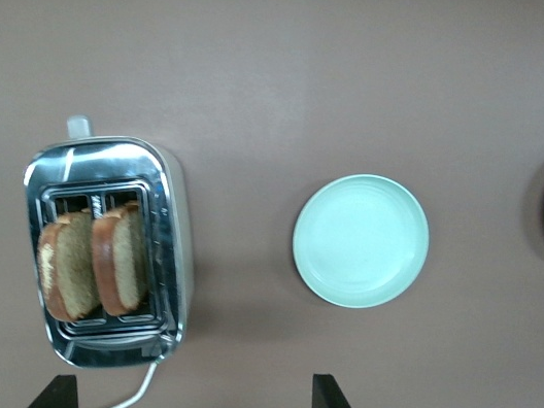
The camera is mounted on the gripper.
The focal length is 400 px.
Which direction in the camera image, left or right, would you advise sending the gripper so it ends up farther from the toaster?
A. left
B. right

B.

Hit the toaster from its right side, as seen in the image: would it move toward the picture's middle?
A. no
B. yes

A.

